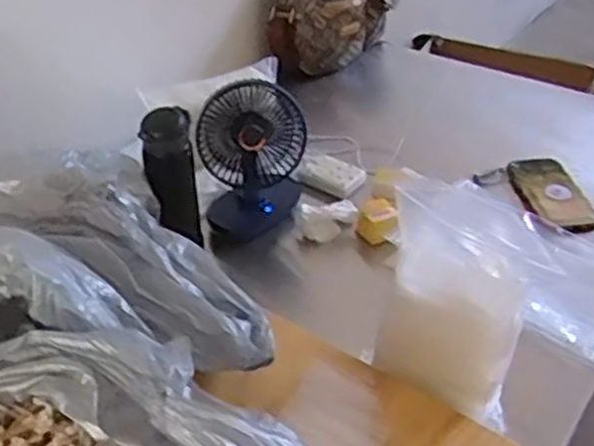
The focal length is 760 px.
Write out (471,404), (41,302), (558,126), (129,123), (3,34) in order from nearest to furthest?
(41,302) < (471,404) < (3,34) < (129,123) < (558,126)

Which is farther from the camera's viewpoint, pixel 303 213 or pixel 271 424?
pixel 303 213

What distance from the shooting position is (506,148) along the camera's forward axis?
1.41 m

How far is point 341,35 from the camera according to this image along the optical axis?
56.65 inches

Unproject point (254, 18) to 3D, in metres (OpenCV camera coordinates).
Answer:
(-0.086, -0.411, 1.485)

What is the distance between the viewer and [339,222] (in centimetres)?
107.3

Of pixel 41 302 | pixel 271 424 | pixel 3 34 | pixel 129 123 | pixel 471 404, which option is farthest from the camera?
pixel 129 123

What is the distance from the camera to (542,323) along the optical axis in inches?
36.05

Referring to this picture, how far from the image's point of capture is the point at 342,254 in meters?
1.10

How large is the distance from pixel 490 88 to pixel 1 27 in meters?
0.90

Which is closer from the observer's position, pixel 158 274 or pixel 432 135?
pixel 158 274

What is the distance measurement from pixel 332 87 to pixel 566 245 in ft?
1.99

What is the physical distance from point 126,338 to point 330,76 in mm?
961

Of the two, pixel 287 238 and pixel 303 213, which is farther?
pixel 287 238

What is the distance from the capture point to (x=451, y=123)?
57.59 inches

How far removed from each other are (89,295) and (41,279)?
55 millimetres

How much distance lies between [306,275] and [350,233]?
11.4 centimetres

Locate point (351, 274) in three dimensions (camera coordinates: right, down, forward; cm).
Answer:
(7.4, 6.8, 108.3)

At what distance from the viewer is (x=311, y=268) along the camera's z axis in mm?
1148

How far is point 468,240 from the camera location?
0.69 metres

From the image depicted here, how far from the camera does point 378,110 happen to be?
59.47 inches

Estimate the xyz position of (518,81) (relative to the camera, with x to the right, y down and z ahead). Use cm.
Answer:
(41.3, -27.0, 143.9)

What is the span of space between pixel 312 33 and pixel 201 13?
0.24 m
